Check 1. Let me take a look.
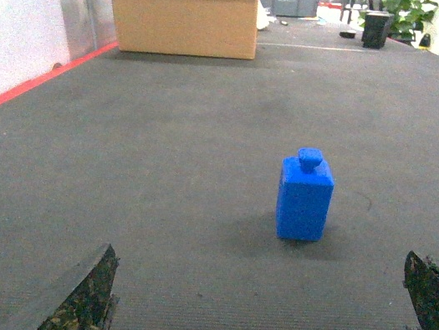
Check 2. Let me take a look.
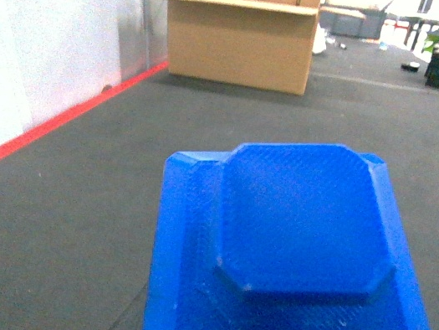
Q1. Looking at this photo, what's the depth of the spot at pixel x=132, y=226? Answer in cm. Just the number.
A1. 46.2

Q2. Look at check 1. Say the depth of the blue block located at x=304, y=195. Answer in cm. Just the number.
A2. 31.1

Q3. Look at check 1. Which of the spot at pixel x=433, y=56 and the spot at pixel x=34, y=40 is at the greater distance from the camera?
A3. spot at pixel x=433, y=56

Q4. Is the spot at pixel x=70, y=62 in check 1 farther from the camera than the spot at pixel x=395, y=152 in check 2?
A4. yes

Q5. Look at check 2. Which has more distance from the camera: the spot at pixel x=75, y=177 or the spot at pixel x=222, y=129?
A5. spot at pixel x=222, y=129

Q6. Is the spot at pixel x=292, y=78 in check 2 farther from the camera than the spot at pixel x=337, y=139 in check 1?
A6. yes

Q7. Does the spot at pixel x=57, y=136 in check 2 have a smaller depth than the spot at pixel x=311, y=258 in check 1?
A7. no

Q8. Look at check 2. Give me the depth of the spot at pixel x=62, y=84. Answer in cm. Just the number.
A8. 80.9

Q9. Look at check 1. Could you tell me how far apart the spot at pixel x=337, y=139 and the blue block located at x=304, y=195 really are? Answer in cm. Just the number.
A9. 30.1

